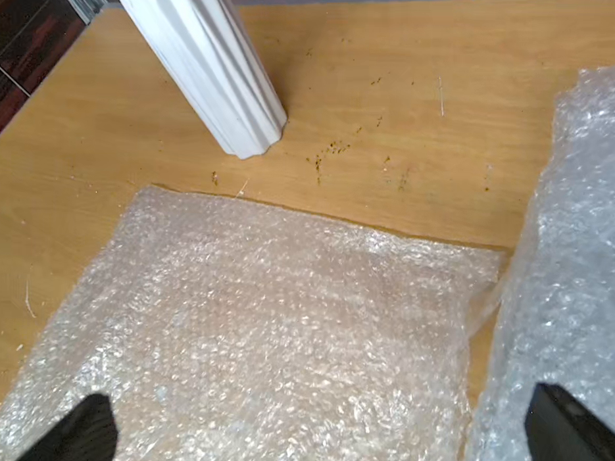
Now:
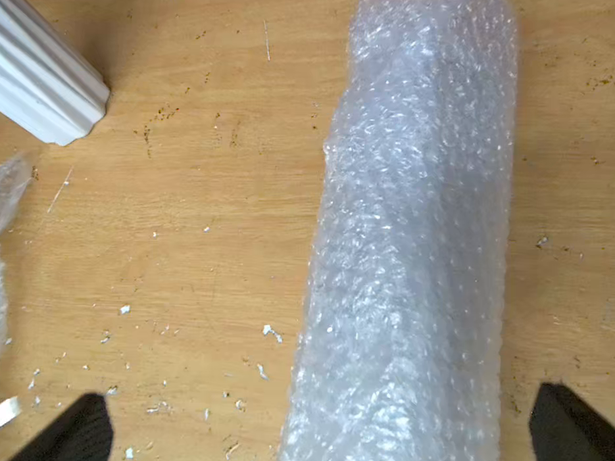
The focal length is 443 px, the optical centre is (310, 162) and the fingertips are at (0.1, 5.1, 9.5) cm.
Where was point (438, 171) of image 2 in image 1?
out of view
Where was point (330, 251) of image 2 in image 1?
[539, 321]
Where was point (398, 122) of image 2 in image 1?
out of view
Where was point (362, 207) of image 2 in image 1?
[583, 286]
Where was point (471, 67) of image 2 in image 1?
out of view
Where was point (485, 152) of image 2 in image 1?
out of view
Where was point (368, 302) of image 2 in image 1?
[584, 383]
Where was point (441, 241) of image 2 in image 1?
out of view
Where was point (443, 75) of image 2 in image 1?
out of view
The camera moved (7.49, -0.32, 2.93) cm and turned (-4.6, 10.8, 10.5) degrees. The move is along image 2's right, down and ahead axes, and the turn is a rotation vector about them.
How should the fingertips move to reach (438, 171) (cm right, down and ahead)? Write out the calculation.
Match in image 1: out of view, so can't triangulate
Depth ≈ 21.8 cm
Right of the camera = (x − centre x) × depth ÷ focal length = (438 − 310) × 21.8 ÷ 443 = 6.3 cm
Down from the camera = (y − centre y) × depth ÷ focal length = (171 − 162) × 21.8 ÷ 443 = 0.4 cm
Offset = (right, down, depth) − fingertips = (6.3, 0.4, 21.8) − (0.1, 5.1, 9.5) = (6.2, -4.7, 12.3) cm
Between the fingers? no
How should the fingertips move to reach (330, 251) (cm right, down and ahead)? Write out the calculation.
Match in image 1: (539, 321)
Lens distortion: small
With the camera's turn undone = (539, 321) rotated by (4.6, -10.8, -10.5) degrees = (457, 239)
Shift in x = 457 − 330 = 127 px
Pixels from centre = 457 − 310 = 147 px
Depth = (focal length × move right − pixels from centre × move ahead) ÷ shift = (443 × 7.49 − 147 × 2.93) ÷ 127 = (3318.07 − 430.71) ÷ 127 = 2887.36 ÷ 127 = 22.7 cm
Right of the camera ≈ 1.0 cm
Down from the camera ≈ 4.3 cm
Offset = (right, down, depth) − fingertips = (1.0, 4.3, 22.7) − (0.1, 5.1, 9.5) = (0.9, -0.8, 13.2) cm
Between the fingers? no
